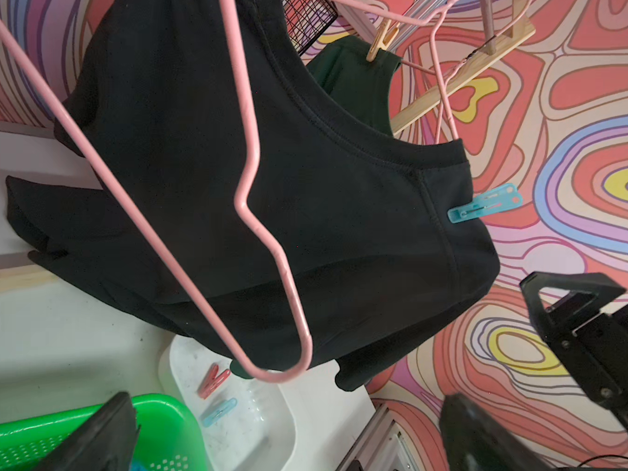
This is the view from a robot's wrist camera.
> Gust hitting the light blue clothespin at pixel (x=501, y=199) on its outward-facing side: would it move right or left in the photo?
left
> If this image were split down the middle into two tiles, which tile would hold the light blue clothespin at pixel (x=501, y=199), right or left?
right
